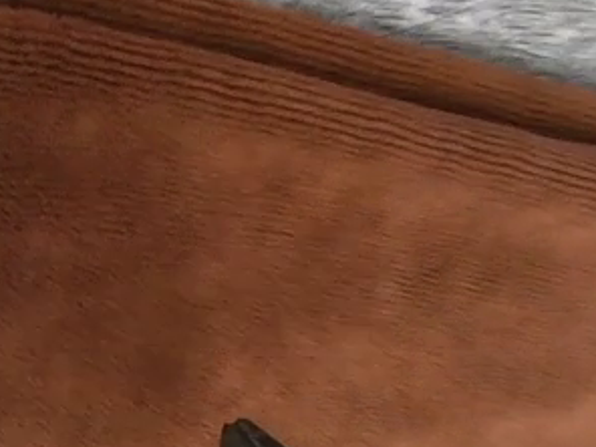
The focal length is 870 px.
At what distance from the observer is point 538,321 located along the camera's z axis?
7.92 inches

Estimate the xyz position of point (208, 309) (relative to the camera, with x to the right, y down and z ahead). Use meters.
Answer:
(-0.016, 0.015, 0.157)

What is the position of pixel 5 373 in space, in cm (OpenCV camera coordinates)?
(-5.0, 2.6, 14.2)

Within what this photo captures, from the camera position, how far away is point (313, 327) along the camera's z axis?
0.17 m

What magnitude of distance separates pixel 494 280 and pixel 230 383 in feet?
0.19

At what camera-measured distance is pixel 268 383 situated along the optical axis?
172 mm

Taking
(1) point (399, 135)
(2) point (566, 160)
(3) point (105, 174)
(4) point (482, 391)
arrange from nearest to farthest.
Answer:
(3) point (105, 174) → (1) point (399, 135) → (2) point (566, 160) → (4) point (482, 391)

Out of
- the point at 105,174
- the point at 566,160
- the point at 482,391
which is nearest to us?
the point at 105,174

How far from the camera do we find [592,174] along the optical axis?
0.19 m

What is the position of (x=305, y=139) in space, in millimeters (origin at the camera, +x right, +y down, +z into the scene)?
(0, -14, 151)

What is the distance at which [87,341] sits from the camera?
0.15 meters

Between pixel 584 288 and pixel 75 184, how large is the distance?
0.389ft

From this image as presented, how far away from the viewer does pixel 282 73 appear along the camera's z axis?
0.470ft

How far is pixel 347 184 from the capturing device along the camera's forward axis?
159 mm

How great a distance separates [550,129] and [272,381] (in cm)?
7.0

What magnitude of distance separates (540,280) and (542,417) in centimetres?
4.2

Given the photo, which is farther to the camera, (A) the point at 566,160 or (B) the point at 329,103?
(A) the point at 566,160

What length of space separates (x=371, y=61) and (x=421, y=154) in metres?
0.02

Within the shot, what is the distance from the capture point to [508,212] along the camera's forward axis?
0.18m

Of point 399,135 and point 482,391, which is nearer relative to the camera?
point 399,135

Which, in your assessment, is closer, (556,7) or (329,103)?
(329,103)

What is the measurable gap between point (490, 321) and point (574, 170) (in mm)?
34

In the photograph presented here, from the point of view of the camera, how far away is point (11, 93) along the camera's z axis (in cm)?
12.3
